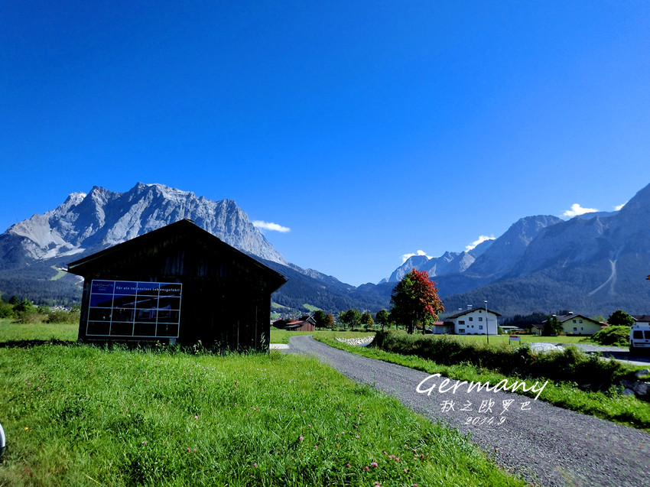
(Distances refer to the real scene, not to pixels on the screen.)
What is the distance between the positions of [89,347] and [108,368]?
7.27 meters

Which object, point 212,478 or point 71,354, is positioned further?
point 71,354

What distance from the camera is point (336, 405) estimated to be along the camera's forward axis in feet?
24.1

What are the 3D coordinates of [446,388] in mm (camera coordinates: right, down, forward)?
(4186, 4987, 11586)

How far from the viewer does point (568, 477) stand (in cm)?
480

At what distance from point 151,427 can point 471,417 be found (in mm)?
6745

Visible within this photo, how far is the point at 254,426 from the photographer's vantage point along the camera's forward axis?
556cm

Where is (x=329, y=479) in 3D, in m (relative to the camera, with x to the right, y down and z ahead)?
(0.05, 2.79, 3.99)

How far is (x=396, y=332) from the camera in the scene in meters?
29.8

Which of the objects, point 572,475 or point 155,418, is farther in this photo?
point 155,418

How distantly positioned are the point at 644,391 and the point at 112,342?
21.5 metres

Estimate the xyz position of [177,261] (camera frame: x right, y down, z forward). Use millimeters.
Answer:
(-7999, 997, 18344)

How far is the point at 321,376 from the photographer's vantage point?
11875 millimetres

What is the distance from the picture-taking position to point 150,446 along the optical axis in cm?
467

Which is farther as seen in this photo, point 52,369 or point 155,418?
point 52,369

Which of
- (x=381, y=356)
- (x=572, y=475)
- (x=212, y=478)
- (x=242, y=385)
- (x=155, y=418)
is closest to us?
(x=212, y=478)

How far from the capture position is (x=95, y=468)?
14.2 feet

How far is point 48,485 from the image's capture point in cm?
394

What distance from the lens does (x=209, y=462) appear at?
4316 millimetres

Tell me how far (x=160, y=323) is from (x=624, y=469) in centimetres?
1830

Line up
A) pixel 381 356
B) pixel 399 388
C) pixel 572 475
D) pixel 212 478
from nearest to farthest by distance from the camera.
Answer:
pixel 212 478, pixel 572 475, pixel 399 388, pixel 381 356

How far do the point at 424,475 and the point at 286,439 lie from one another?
6.41ft

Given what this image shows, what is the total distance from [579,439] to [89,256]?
65.3 feet
